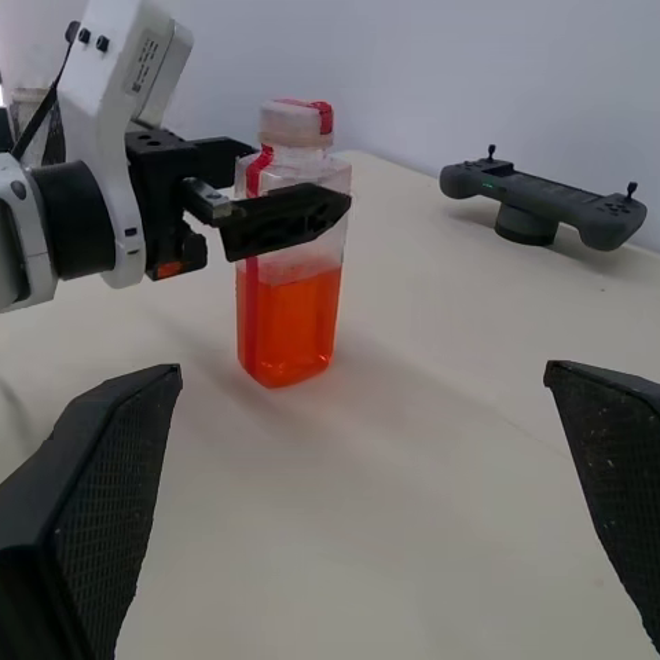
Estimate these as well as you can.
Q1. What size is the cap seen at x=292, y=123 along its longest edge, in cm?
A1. Around 3.7cm

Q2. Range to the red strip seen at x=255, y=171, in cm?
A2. Around 26.8cm

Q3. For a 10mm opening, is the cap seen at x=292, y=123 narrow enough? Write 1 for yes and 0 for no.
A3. 0

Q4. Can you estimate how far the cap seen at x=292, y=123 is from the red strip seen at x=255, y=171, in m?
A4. Around 0.030m

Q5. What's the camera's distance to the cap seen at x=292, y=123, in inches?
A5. Around 10.5in

